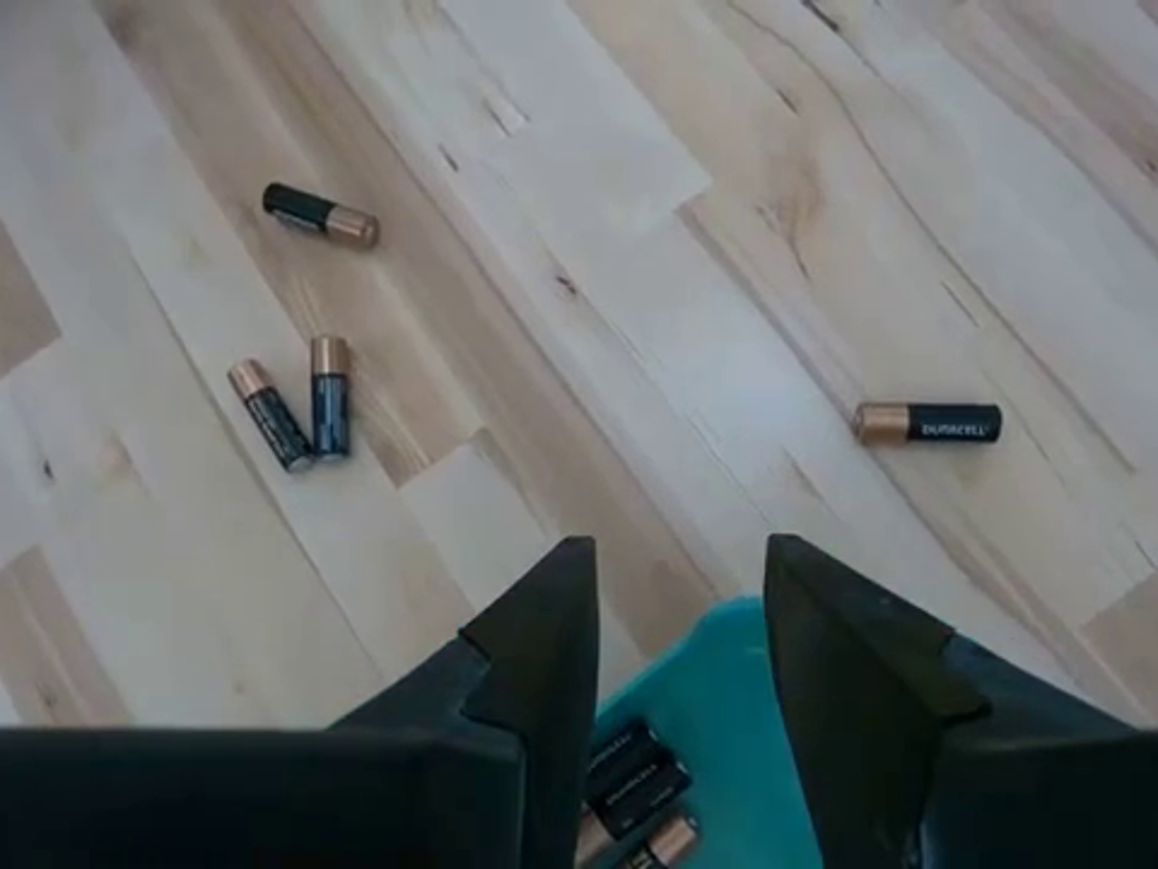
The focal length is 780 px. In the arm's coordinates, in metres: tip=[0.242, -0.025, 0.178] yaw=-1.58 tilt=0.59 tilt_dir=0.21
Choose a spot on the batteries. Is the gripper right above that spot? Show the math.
Batteries: at (331, 404)
Where the gripper would land: (700, 601)
Gap right in the image ~ -0.142 m
Gap up in the image ~ 0.076 m
Image right, in the arm's axes = (cos(yaw), sin(yaw)) = (cos(-1.58), sin(-1.58)) = (-0.009, -1.000)
Image up, in the arm's axes = (-sin(yaw), cos(yaw)) = (1.000, -0.009)
Move = gap right * image right + gap up * image up = -0.142 * (-0.009, -1.000) + 0.076 * (1.000, -0.009) = (0.077, 0.141) m
Target = tip + move = (0.242, -0.025) + (0.077, 0.141) = (0.319, 0.116) m
Distance to move = sqrt(0.077**2 + 0.141**2) = 0.161 m
Lined up (within 0.02 m)? 0.161 >= 0.02, so no
